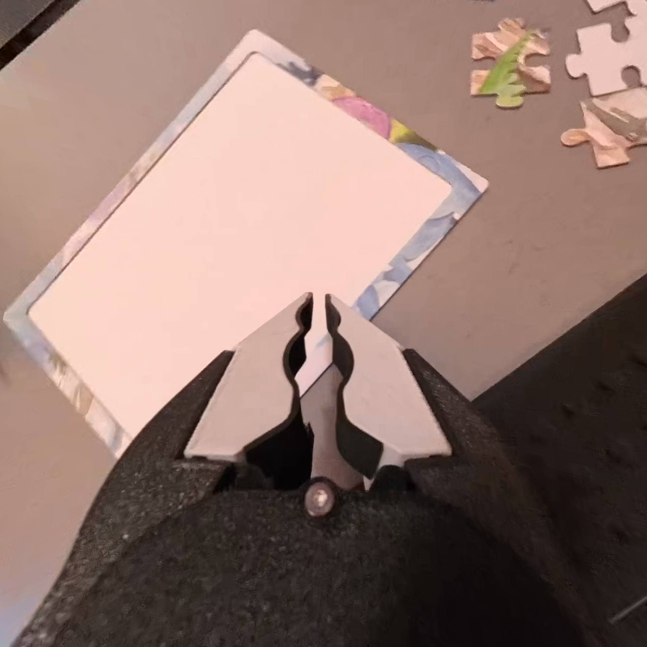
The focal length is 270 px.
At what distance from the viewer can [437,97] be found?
0.603 feet

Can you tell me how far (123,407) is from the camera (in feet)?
0.63

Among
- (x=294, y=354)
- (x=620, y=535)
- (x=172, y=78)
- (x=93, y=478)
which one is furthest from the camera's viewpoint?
(x=172, y=78)

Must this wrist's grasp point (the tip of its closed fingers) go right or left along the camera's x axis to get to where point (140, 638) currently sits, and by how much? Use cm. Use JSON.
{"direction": "left", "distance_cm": 2.5}

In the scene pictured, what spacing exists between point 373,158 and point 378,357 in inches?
6.15

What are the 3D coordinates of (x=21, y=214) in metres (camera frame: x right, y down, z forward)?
(-0.249, -0.089, 0.223)

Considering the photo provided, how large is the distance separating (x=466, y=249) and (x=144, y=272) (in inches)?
8.85

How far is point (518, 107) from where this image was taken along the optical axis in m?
0.18

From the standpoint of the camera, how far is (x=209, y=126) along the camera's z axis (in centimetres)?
20.7

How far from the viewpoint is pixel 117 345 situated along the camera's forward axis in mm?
197

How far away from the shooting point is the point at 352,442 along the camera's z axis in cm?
7.2

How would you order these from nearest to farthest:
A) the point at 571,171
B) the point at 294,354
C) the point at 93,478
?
1. the point at 294,354
2. the point at 571,171
3. the point at 93,478

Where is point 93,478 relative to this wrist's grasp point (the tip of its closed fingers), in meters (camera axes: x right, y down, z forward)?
(-0.159, 0.122, 0.035)

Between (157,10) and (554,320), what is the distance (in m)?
0.38

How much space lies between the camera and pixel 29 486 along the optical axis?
0.19 meters

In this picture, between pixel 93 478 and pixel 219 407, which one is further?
pixel 93 478

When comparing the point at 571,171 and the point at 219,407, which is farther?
the point at 571,171

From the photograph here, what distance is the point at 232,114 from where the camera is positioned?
205 mm

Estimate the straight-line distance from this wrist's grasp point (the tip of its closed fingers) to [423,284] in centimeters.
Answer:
6.7

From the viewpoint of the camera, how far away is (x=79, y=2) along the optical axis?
0.788 ft

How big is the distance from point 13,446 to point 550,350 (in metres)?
0.37

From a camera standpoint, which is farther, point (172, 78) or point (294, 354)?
point (172, 78)

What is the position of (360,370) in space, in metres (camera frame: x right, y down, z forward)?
(0.012, 0.015, 0.087)

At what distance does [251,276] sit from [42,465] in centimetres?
20.2

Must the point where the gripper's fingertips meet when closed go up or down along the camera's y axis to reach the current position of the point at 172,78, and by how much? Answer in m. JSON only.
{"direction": "up", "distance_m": 0.181}

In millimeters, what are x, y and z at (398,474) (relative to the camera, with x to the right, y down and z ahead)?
(16, 33, 59)

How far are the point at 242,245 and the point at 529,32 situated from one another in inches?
9.33
